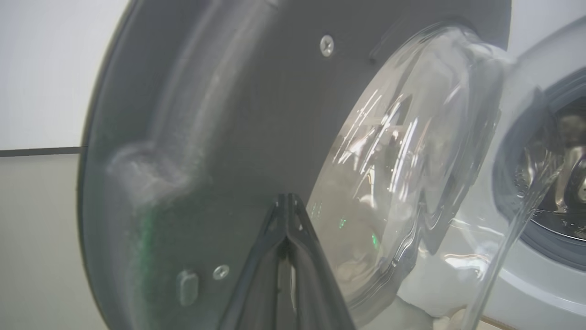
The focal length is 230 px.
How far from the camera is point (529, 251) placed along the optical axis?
0.363 m

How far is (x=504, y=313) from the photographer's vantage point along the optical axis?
412 millimetres

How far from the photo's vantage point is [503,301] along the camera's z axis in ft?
1.329

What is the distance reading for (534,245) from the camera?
356 mm

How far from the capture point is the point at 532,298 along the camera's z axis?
0.374 m

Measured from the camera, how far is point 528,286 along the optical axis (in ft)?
1.231

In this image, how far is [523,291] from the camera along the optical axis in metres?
0.381
